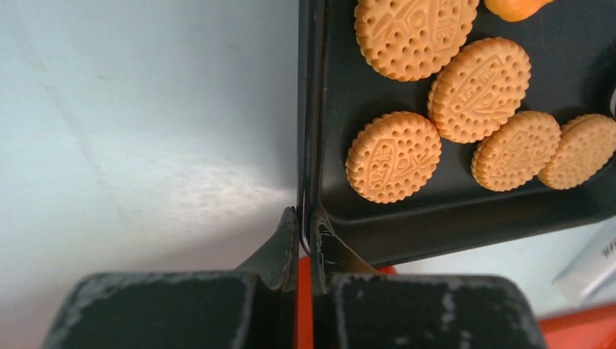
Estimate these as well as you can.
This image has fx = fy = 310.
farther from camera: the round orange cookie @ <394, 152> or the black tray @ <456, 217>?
black tray

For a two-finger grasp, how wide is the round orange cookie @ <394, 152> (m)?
0.044

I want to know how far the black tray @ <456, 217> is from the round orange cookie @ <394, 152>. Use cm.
7.3

